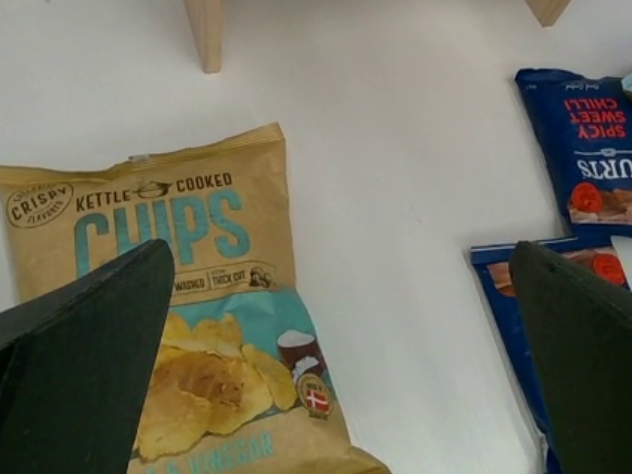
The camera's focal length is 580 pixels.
<question>In gripper-forward terms, how far away is the tan CHIPS bag at column 240, row 437 from the tips? Answer in a sentence.</question>
<answer>The axial distance from the jaws to the tan CHIPS bag at column 240, row 437 is 21 mm.</answer>
<question>How far must I translate sideways so my jaws align with the tan CHIPS bag at column 240, row 437? Answer in a sentence.</question>
<answer>For the fingers to line up with the tan CHIPS bag at column 240, row 437, the hand should shift 63 mm to the left.</answer>
